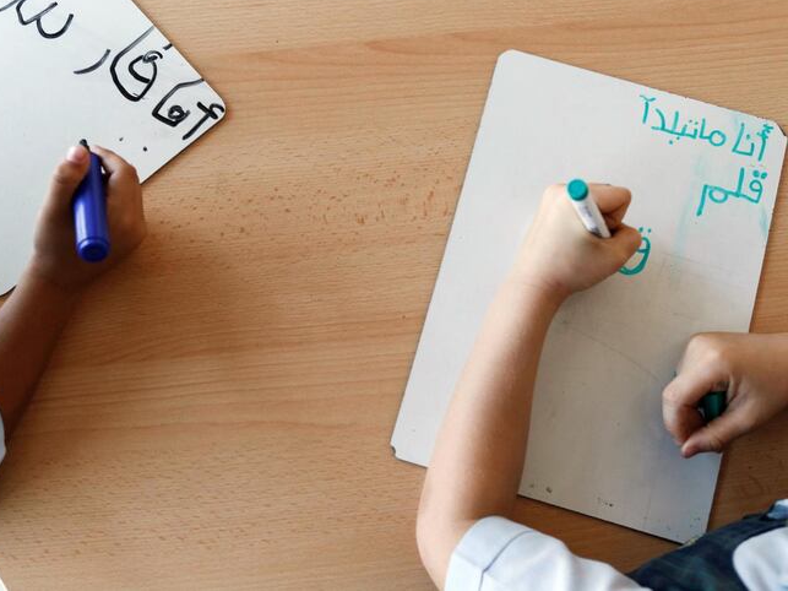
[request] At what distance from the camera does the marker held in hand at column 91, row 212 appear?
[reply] ~1.22 metres
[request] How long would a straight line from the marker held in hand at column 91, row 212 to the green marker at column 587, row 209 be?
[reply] ~0.42 metres
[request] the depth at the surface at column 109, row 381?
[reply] ~1.27 metres
